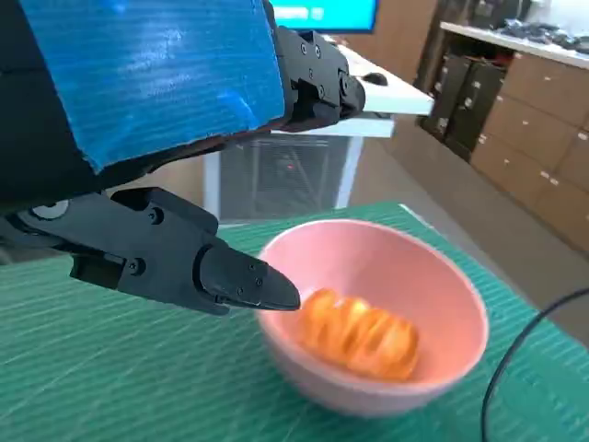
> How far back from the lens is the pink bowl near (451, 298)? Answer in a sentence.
The picture puts the pink bowl near (451, 298) at a depth of 1.1 ft.
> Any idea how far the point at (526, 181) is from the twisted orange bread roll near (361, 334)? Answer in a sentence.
The distance from the point at (526, 181) to the twisted orange bread roll near (361, 334) is 7.2 ft.
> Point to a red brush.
I can't tell, because I don't see any red brush.
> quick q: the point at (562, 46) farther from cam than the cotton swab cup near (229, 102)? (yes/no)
This image doesn't seem to have a cotton swab cup in it.
